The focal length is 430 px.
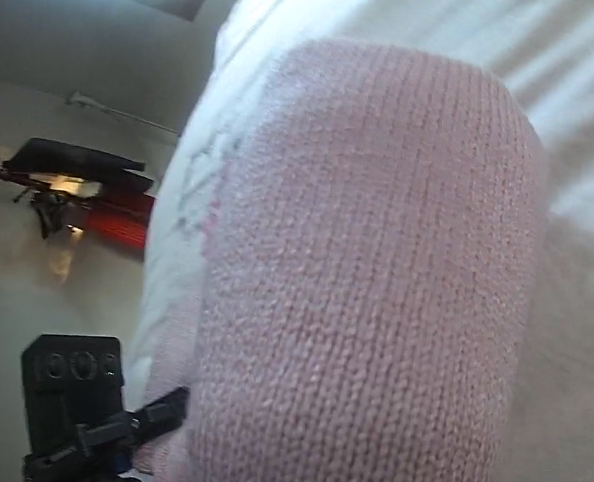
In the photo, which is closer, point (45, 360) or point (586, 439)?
point (586, 439)

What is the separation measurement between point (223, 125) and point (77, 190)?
5.394ft

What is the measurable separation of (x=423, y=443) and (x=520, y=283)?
0.045 m

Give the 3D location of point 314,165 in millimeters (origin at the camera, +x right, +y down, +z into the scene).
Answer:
(4, -17, 95)

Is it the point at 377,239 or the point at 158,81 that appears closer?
the point at 377,239

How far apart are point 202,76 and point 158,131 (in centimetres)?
52.5

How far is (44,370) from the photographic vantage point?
0.236m

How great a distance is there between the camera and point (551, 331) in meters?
0.134

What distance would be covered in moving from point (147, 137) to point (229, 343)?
109.04 inches

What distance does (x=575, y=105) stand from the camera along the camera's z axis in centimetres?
15.4

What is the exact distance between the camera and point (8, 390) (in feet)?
5.802

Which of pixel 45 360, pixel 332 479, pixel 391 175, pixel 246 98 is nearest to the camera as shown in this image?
pixel 332 479

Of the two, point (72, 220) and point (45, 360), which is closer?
point (45, 360)

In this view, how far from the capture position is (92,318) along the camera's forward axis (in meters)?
2.151

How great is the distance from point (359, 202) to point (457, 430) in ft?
0.164

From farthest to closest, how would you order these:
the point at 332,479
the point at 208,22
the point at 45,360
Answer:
the point at 208,22 > the point at 45,360 > the point at 332,479

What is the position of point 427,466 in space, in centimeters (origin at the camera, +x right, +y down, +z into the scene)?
(2.4, 4.1, 6.8)

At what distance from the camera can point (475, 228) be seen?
8.8cm

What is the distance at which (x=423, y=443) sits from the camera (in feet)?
0.227

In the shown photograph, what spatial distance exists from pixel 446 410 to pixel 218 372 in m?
0.046

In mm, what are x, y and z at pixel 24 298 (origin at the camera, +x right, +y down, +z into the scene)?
(-1469, 217, 1973)

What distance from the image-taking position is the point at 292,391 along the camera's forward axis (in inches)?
2.94

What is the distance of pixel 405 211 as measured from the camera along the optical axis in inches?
3.45
